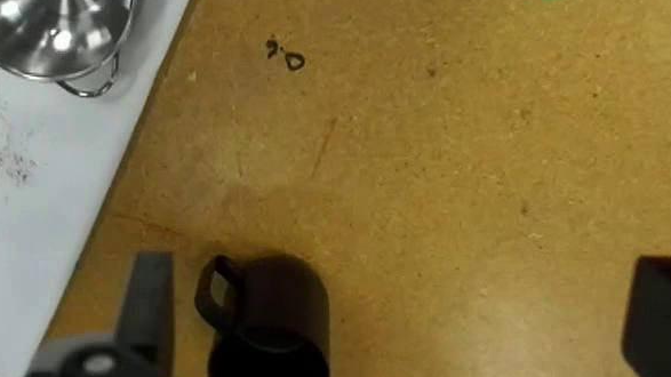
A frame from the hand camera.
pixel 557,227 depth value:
62.9 centimetres.
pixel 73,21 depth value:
51.5 centimetres.
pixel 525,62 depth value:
57.5 centimetres.
